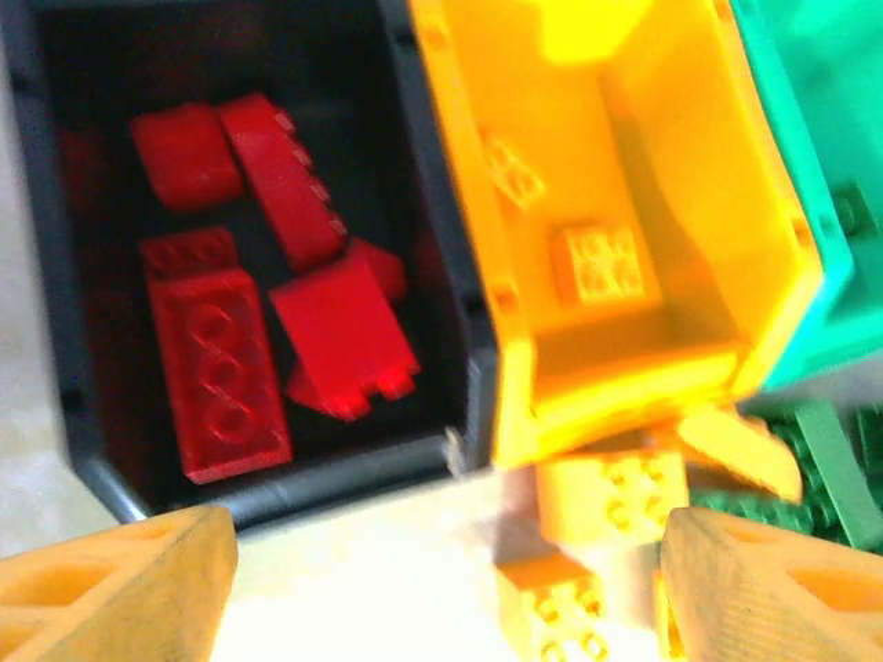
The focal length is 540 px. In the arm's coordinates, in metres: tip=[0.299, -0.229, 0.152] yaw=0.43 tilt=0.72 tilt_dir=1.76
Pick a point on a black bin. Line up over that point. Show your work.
Black bin: at (333, 480)
Where the gripper would land: (393, 467)
Gap right in the picture ~ -0.020 m
Gap up in the picture ~ -0.004 m
Picture right, in the arm's axes = (cos(yaw), sin(yaw)) = (cos(0.43), sin(0.43)) = (0.909, 0.417)
Picture up, in the arm's axes = (-sin(yaw), cos(yaw)) = (-0.417, 0.909)
Move = gap right * picture right + gap up * picture up = -0.020 * (0.909, 0.417) + (-0.004) * (-0.417, 0.909) = (-0.017, -0.012) m
Goal = tip + move = (0.299, -0.229) + (-0.017, -0.012) = (0.282, -0.241) m
Distance to move = sqrt((-0.017)**2 + (-0.012)**2) = 0.021 m
Lined up to begin with (within 0.02 m)? 0.021 >= 0.02, so no
